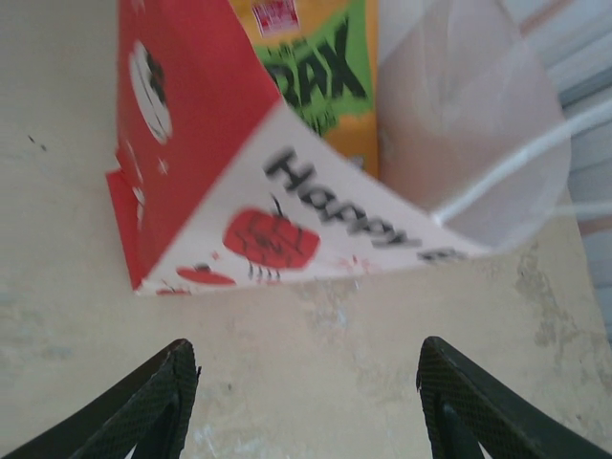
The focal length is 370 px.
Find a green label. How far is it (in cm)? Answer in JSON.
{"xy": [319, 71], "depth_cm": 22.8}
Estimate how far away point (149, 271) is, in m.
0.261
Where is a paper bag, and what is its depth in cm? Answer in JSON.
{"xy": [230, 195], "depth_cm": 15.1}
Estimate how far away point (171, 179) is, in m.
0.179
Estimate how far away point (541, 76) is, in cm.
19.8
